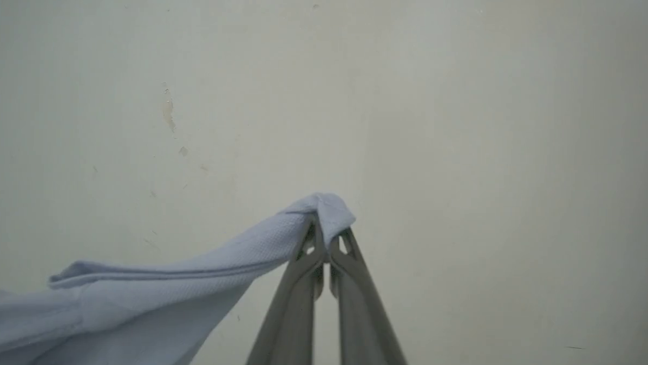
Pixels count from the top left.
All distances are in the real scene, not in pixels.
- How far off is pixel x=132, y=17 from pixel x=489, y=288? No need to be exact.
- 840 mm
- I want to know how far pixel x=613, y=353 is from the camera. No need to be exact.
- 475 mm
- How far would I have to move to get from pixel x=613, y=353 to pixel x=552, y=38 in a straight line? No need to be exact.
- 615 mm
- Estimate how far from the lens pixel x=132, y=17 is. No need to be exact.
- 499 mm
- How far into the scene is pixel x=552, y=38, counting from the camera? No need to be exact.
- 451 mm
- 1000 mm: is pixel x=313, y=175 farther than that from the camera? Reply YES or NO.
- NO
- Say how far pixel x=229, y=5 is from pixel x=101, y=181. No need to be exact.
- 414 mm
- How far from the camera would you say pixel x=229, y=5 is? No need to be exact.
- 489 mm
